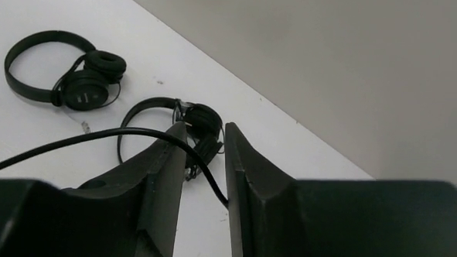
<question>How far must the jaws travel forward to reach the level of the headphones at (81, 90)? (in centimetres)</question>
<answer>20.6 centimetres</answer>
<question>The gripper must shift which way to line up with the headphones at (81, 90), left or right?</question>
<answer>left</answer>
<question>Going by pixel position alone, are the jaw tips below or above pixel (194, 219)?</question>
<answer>above</answer>
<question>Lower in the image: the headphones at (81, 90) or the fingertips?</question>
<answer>the fingertips</answer>
